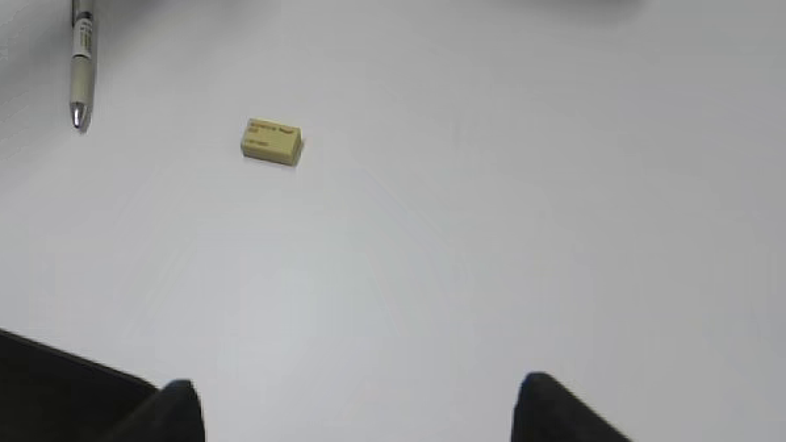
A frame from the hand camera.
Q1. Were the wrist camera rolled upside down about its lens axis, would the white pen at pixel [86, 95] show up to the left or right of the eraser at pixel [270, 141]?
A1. right

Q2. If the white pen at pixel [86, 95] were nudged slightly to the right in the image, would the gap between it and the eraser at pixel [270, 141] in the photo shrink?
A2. yes

